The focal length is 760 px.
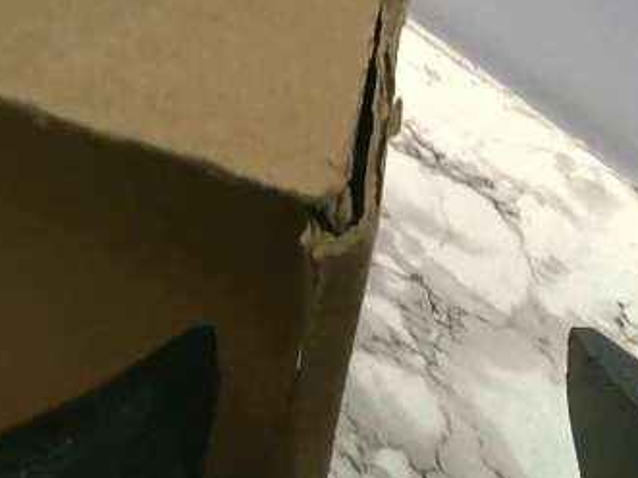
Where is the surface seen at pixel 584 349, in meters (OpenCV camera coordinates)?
(0.049, 0.020, 0.133)

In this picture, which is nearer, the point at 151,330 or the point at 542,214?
the point at 151,330

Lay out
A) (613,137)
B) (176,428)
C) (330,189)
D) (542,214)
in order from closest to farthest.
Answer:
(330,189) < (176,428) < (542,214) < (613,137)

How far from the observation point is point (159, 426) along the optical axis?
0.118 m

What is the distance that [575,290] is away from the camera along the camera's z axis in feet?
1.049

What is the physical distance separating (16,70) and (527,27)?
0.372 m

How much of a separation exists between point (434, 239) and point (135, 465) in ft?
0.767

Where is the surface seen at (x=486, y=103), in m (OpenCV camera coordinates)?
(0.091, -0.074, 0.405)

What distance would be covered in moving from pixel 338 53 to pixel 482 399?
212 millimetres

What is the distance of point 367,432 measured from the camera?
26.1 centimetres

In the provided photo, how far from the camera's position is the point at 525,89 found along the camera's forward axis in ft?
1.371

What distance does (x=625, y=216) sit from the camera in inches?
14.13

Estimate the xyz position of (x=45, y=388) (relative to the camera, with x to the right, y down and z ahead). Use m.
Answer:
(-0.063, 0.035, 0.185)

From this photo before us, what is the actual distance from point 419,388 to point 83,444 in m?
0.195

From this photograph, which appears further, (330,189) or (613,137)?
(613,137)

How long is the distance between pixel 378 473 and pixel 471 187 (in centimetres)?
15.6

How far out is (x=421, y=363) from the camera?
284 millimetres

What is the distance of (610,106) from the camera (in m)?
0.388

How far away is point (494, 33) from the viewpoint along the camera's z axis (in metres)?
0.422

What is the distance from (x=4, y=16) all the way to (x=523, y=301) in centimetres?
26.2

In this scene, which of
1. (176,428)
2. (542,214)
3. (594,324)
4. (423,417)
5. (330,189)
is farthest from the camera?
(542,214)

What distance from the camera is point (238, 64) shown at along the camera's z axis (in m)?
0.084

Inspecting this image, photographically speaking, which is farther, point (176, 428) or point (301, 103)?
point (176, 428)
